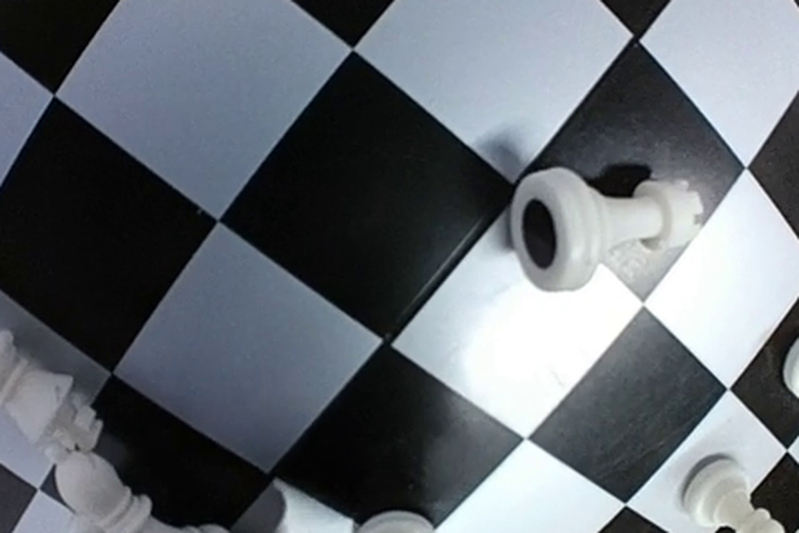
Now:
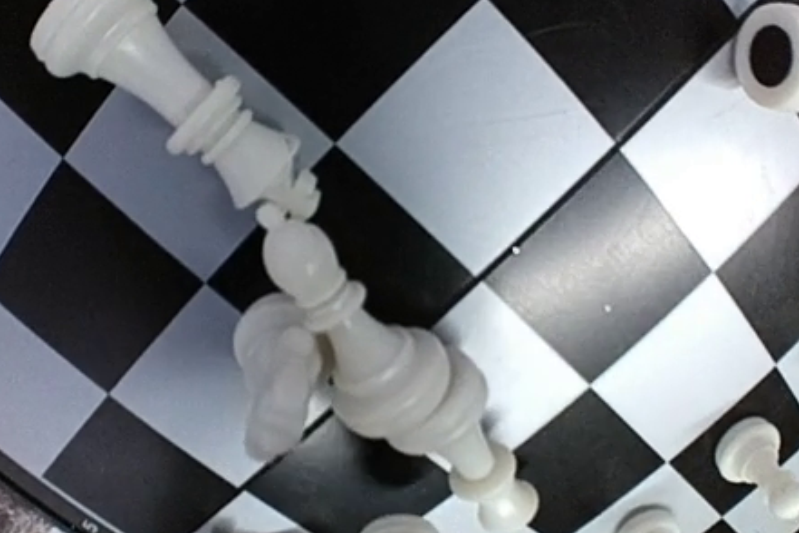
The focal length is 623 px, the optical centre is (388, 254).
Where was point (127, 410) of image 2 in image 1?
out of view
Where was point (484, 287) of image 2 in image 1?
[279, 481]
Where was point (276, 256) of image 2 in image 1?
[64, 485]
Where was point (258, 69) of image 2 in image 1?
[35, 315]
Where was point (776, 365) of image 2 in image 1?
[626, 504]
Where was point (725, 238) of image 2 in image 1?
[534, 405]
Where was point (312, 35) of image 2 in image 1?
[72, 279]
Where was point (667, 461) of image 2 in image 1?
out of view
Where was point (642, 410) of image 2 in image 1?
out of view
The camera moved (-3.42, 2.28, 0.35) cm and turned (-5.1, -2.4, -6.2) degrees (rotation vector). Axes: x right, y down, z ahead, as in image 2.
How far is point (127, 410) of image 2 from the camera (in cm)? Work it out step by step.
In image 1: out of view, so can't triangulate
Estimated depth ≈ 10.8 cm
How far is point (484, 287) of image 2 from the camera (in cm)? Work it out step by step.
In image 1: (279, 481)
Lens distortion: too large to triangulate
Estimated depth ≈ 10.3 cm
